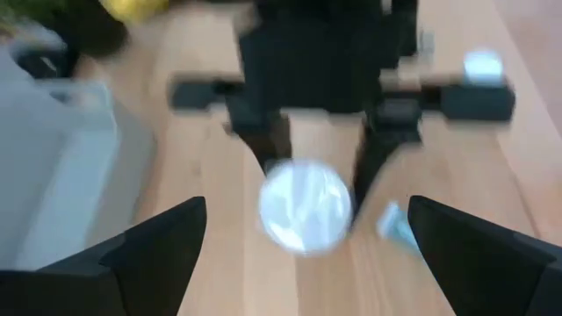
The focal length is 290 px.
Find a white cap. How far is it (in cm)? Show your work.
Location: (305, 198)
Endpoints: (305, 160), (305, 254)
Size in the image = 254 − 160 = 94 px
True size ≈ 4.5 cm
Depth = focal length × true size / size in the image = 290 × 4.5 / 94 = 13.9 cm
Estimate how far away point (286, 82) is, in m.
0.103
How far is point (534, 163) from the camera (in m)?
0.236
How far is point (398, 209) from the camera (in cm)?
22.2
